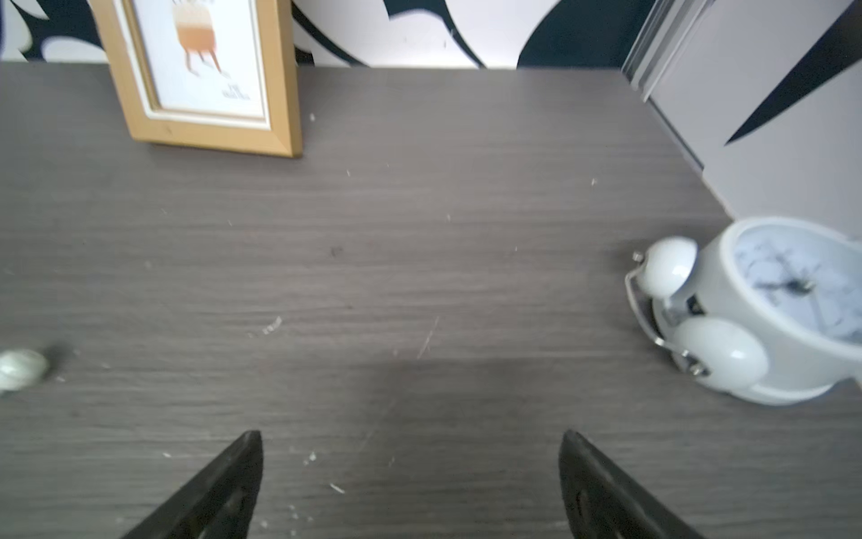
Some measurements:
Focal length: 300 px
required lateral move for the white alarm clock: right
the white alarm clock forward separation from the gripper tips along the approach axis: 5.6 cm
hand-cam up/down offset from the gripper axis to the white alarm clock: up 1.2 cm
